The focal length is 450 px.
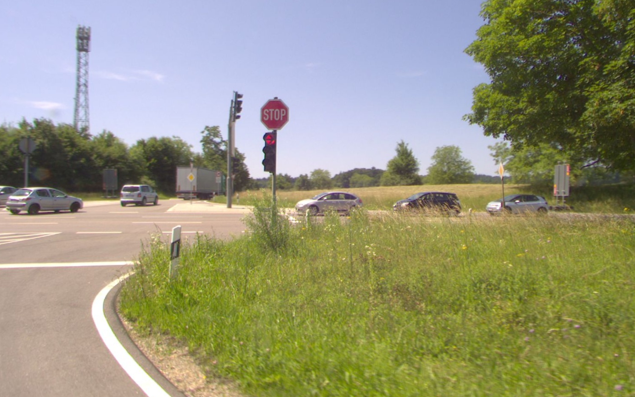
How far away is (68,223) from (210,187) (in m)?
42.5

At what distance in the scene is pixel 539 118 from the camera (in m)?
13.5

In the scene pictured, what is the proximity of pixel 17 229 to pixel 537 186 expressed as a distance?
47.9 m

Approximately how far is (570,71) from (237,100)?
53.1 feet

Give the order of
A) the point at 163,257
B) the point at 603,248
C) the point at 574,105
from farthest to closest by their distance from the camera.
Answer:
the point at 574,105 > the point at 603,248 > the point at 163,257

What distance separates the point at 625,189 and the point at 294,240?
51.2m

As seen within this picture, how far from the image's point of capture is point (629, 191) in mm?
47529

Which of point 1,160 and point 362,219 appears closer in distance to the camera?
point 362,219

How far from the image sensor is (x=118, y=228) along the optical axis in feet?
59.7

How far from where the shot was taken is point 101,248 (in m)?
12.3

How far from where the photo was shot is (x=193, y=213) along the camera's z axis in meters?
26.9

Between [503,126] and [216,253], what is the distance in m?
12.3

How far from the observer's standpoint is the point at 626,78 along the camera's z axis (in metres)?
11.1

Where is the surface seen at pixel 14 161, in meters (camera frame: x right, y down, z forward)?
(-37.90, -4.52, 57.64)

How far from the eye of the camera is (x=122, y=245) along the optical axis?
42.4 feet

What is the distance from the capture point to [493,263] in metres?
7.20

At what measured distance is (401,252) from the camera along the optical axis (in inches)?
311

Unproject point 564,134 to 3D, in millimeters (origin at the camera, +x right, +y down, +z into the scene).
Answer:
(8034, -2004, 14320)

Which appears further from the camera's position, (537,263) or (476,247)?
(476,247)

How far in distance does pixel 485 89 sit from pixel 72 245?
1502 centimetres

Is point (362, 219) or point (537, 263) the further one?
point (362, 219)

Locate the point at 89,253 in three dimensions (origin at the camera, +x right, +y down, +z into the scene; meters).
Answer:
(-5.56, 1.28, 11.32)

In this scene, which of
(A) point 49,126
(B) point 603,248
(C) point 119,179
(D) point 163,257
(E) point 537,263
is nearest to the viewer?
(E) point 537,263
